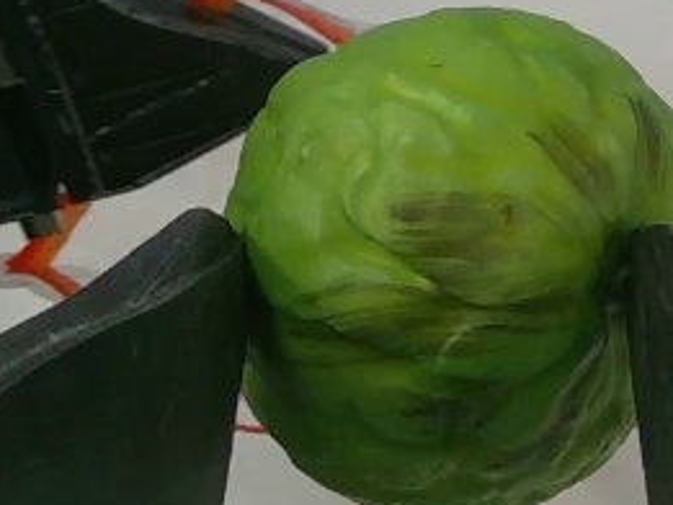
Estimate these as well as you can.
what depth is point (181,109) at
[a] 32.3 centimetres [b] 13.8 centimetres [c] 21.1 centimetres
a

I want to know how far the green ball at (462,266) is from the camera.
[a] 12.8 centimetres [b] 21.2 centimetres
a

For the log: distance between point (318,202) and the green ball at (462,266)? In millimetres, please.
19 millimetres

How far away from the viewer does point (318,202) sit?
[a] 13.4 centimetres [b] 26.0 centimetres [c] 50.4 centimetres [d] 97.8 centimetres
a

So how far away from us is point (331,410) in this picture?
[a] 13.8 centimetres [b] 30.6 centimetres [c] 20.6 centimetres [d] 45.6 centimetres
a

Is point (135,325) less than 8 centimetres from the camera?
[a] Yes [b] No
b

